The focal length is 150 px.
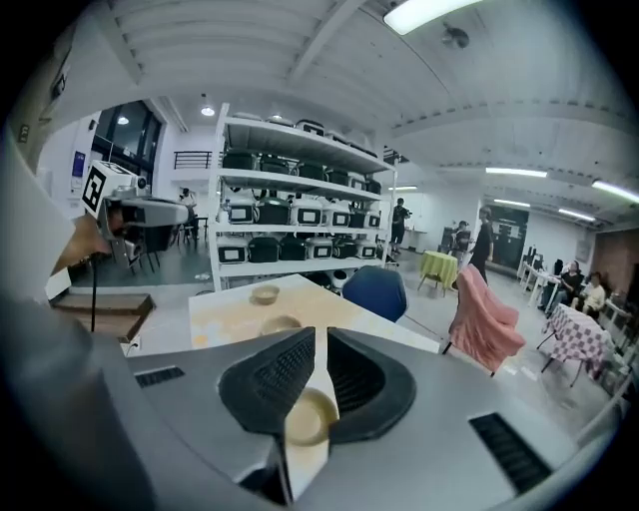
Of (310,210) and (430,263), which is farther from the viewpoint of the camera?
(430,263)

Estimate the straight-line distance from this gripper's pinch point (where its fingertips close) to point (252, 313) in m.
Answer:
0.513

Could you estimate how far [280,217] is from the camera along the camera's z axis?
1289 mm

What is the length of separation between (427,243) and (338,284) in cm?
420.4

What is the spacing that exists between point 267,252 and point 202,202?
7069 millimetres

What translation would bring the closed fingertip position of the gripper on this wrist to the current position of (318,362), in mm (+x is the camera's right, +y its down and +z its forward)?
(-5, 232, 246)

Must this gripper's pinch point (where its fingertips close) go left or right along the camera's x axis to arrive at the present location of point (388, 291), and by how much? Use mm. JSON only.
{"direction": "right", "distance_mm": 447}

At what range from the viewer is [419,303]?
2.094 meters

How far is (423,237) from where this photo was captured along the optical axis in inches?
176.16

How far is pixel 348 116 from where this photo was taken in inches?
66.35

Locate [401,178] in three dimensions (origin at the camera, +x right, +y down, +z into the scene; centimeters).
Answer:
(281.8, -276.5, 469.5)

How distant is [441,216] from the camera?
3.927 m

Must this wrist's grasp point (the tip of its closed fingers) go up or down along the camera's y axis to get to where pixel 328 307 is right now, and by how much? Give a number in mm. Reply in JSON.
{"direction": "down", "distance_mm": 166}

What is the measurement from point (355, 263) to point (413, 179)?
4.653 metres

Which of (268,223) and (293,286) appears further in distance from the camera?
(268,223)

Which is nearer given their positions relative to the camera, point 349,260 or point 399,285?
point 399,285

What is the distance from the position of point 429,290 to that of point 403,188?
3.969 metres

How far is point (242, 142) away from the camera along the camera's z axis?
116.0 centimetres

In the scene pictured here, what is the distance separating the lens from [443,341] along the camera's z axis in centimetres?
128.7

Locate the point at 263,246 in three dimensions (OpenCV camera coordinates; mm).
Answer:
(-555, -90, 1354)

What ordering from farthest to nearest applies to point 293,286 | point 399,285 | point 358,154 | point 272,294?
point 358,154 → point 399,285 → point 293,286 → point 272,294

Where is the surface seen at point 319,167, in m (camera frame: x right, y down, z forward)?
(-0.027, -0.894, 1.402)

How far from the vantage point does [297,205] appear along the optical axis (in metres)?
1.306

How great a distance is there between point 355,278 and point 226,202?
46.45 inches

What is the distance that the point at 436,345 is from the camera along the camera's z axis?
0.393m

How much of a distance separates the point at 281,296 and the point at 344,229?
1084 mm

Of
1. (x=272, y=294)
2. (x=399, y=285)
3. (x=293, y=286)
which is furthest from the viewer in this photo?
(x=399, y=285)
